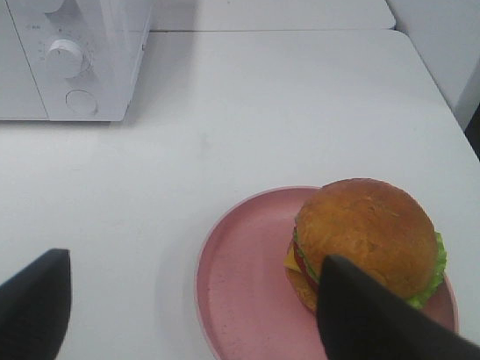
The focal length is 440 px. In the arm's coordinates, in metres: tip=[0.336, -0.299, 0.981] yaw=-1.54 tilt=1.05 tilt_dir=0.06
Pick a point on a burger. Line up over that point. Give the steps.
Burger: at (365, 236)
Spot straight below the gripper: below the image
Error right in the image ≈ 0.109 m
Error up in the image ≈ 0.098 m
Image right, in the arm's axes = (cos(yaw), sin(yaw)) = (cos(-1.54), sin(-1.54)) = (0.031, -1.000)
Image up, in the arm's axes = (-sin(yaw), cos(yaw)) = (1.000, 0.031)
Move = error right × image right + error up × image up = 0.109 × (0.031, -1.000) + 0.098 × (1.000, 0.031) = (0.101, -0.106) m
Target = tip + move = (0.336, -0.299) + (0.101, -0.106) = (0.437, -0.405) m
Length of the move = √(0.101² + (-0.106)²) = 0.146 m
Lined up before moving (within 0.02 m)? 0.146 ≥ 0.02, so no
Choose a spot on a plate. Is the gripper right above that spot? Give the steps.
Plate: at (239, 298)
Spot straight below the gripper: below the image
Error right in the image ≈ 0.029 m
Error up in the image ≈ 0.097 m
Image right, in the arm's axes = (cos(yaw), sin(yaw)) = (cos(-1.54), sin(-1.54)) = (0.031, -1.000)
Image up, in the arm's axes = (-sin(yaw), cos(yaw)) = (1.000, 0.031)
Move = error right × image right + error up × image up = 0.029 × (0.031, -1.000) + 0.097 × (1.000, 0.031) = (0.098, -0.026) m
Target = tip + move = (0.336, -0.299) + (0.098, -0.026) = (0.434, -0.325) m
Length of the move = √(0.098² + (-0.026)²) = 0.101 m
Lined up (within 0.02 m)? 0.101 ≥ 0.02, so no
